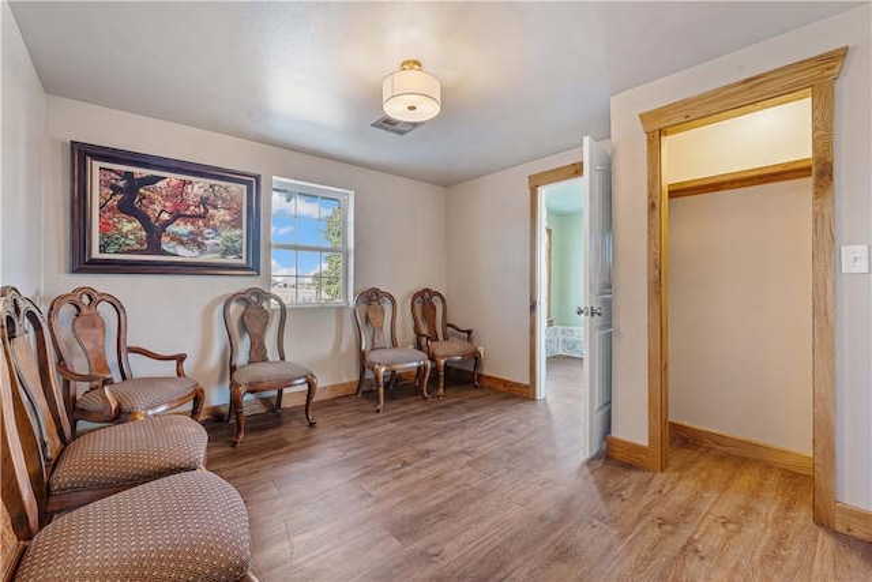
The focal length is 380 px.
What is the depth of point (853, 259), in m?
1.663
